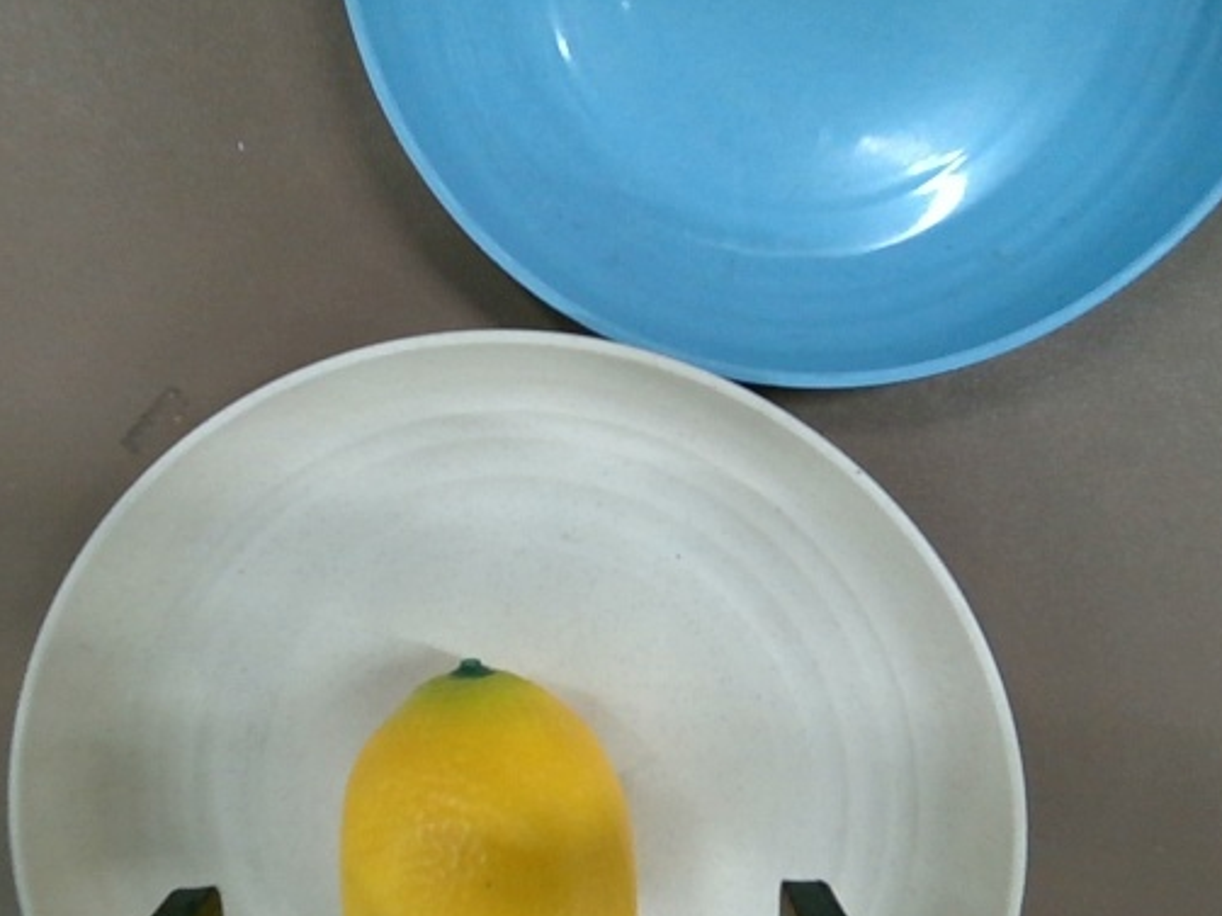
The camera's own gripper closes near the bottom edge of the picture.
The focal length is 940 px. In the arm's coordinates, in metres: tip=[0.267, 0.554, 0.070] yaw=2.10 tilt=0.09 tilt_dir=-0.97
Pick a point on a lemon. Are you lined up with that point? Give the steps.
Lemon: pixel (487, 815)
Where the gripper would land: (508, 882)
Error right in the image ≈ -0.005 m
Error up in the image ≈ 0.011 m
Image right, in the arm's axes = (cos(yaw), sin(yaw)) = (cos(2.10), sin(2.10)) = (-0.505, 0.863)
Image up, in the arm's axes = (-sin(yaw), cos(yaw)) = (-0.863, -0.505)
Move = error right × image right + error up × image up = -0.005 × (-0.505, 0.863) + 0.011 × (-0.863, -0.505) = (-0.007, -0.010) m
New position = tip + move = (0.267, 0.554) + (-0.007, -0.010) = (0.260, 0.544) m
Distance to move = √((-0.007)² + (-0.010)²) = 0.012 m
Lined up (within 0.02 m)? 0.012 < 0.02, so yes
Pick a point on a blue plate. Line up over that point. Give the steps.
Blue plate: pixel (798, 178)
Where the gripper would land: (508, 882)
Error right in the image ≈ 0.058 m
Error up in the image ≈ 0.137 m
Image right, in the arm's axes = (cos(yaw), sin(yaw)) = (cos(2.10), sin(2.10)) = (-0.505, 0.863)
Image up, in the arm's axes = (-sin(yaw), cos(yaw)) = (-0.863, -0.505)
Move = error right × image right + error up × image up = 0.058 × (-0.505, 0.863) + 0.137 × (-0.863, -0.505) = (-0.148, -0.019) m
New position = tip + move = (0.267, 0.554) + (-0.148, -0.019) = (0.119, 0.535) m
Distance to move = √((-0.148)² + (-0.019)²) = 0.149 m
Lined up to begin with (within 0.02 m)? 0.149 ≥ 0.02, so no
